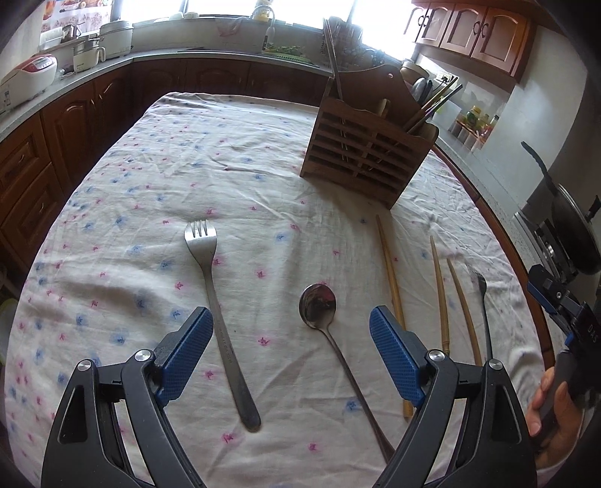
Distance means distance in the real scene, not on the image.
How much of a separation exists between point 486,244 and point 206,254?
50.3 centimetres

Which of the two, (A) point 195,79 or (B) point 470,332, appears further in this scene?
(A) point 195,79

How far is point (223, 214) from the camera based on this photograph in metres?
0.227

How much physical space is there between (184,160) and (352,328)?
276 millimetres

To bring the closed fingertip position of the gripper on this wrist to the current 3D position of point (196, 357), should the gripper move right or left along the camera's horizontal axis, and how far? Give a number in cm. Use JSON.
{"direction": "left", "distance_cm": 4.1}

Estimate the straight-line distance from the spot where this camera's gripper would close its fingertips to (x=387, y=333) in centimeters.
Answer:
5.9

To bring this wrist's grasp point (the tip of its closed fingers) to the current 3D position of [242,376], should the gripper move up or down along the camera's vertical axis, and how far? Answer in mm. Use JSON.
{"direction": "down", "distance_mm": 55}

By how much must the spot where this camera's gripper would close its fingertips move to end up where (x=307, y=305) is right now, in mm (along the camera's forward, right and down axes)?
(48, 15, 12)

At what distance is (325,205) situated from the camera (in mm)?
276

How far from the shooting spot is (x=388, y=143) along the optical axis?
9.59 inches

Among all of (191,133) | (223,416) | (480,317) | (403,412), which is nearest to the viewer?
(223,416)

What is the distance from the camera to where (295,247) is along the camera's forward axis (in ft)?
0.728

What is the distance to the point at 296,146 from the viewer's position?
0.356 meters

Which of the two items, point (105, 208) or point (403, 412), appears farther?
point (105, 208)

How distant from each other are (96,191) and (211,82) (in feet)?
3.759

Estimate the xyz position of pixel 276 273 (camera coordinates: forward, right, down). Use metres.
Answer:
(0.199, -0.011, 0.023)

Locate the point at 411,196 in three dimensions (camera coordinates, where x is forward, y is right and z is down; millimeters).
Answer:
(360, 215, -88)

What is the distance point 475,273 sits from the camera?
27.7cm

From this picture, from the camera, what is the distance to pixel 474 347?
0.629 ft

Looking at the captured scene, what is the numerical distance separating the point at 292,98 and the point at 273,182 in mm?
1109

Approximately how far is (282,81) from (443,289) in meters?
1.240

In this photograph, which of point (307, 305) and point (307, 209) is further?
point (307, 209)

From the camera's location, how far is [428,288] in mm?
234

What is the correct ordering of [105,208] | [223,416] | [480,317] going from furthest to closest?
[480,317] → [105,208] → [223,416]

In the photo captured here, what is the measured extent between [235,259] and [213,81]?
1248 mm

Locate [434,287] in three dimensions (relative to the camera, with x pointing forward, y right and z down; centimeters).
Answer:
(23.7, 17.6, 5.0)

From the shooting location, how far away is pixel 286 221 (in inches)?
9.42
